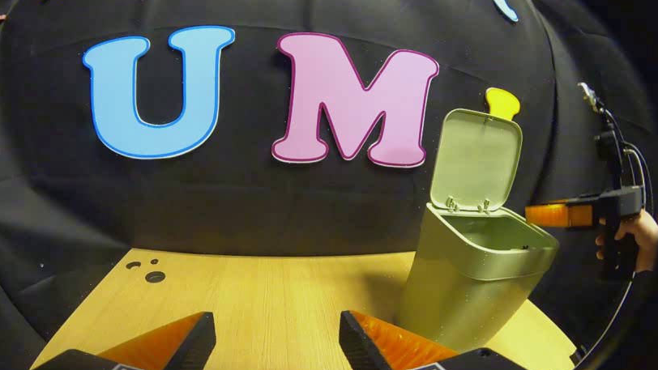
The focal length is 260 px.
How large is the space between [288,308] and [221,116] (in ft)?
1.506

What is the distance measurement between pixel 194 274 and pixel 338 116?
0.520m

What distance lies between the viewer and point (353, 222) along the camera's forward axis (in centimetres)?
64.3

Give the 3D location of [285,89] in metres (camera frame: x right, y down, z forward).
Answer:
(-0.073, -0.203, 0.449)

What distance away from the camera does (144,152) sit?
0.410 metres

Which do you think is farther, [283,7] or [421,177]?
[421,177]

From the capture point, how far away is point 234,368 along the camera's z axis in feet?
0.978

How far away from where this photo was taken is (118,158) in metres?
0.403

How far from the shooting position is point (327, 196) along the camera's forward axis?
0.583 m

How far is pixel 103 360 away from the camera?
0.146 ft

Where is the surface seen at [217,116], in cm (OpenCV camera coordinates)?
(-19.9, -14.9, 43.3)

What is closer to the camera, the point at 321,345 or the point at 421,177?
the point at 321,345

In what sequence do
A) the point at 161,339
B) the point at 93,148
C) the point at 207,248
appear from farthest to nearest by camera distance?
the point at 207,248 → the point at 93,148 → the point at 161,339

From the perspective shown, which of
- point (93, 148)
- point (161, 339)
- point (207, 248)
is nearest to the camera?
point (161, 339)

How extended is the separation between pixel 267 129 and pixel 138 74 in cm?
28.7

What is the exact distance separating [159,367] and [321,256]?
663 mm

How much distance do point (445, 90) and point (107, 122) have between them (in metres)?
0.727

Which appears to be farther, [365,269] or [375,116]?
[365,269]

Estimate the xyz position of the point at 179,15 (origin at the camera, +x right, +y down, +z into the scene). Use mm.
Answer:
(-249, -374, 328)

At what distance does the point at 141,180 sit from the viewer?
1.453 feet

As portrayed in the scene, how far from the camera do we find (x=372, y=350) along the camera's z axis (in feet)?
0.305

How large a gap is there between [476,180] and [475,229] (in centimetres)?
11.4

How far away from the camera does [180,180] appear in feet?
1.545
